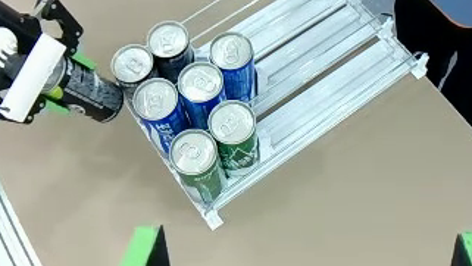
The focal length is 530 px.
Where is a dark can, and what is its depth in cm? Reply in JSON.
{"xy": [169, 38], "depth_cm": 63.3}
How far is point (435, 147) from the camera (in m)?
0.714
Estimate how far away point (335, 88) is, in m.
0.744
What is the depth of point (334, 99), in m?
0.736
